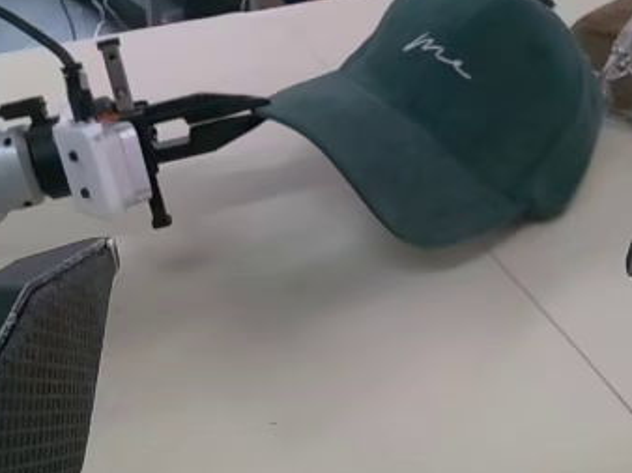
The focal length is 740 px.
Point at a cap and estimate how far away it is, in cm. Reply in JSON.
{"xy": [460, 118], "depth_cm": 48.9}
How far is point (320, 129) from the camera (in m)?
0.46
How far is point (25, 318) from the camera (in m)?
0.07
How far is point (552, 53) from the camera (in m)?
0.50
